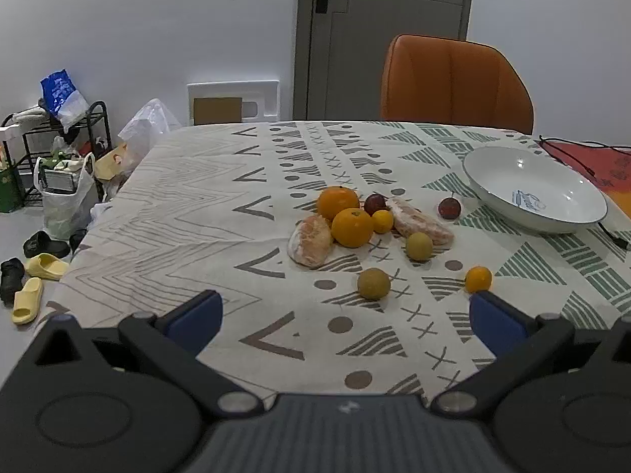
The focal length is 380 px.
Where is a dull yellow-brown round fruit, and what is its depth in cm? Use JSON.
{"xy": [373, 282], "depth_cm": 29.1}
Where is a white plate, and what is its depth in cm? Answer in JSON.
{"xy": [527, 187], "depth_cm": 49.3}
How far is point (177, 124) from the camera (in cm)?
160.9
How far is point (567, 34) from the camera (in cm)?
108.7
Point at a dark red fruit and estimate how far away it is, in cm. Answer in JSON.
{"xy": [448, 207], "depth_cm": 40.9}
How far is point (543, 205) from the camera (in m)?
0.456
